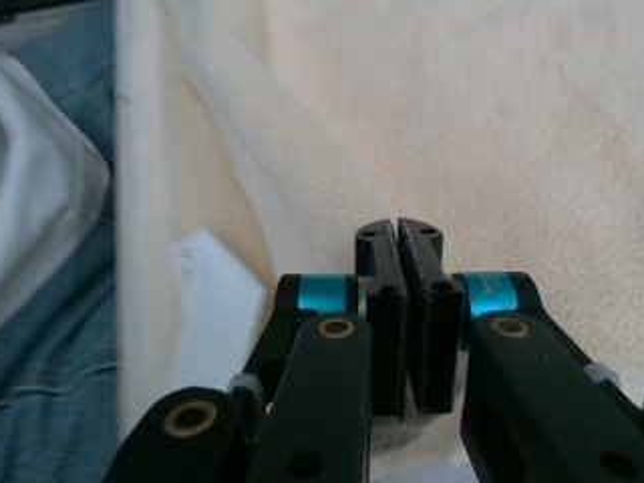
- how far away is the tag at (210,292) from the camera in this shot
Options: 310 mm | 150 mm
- 150 mm
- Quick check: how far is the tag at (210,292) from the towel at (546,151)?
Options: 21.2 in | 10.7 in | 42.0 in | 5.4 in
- 5.4 in
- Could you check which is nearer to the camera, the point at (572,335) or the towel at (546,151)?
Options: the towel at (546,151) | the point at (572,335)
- the point at (572,335)
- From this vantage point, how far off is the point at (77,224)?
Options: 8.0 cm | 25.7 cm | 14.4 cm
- 25.7 cm
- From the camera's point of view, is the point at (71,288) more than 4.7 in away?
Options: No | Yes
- Yes
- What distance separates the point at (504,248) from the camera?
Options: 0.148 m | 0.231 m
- 0.148 m
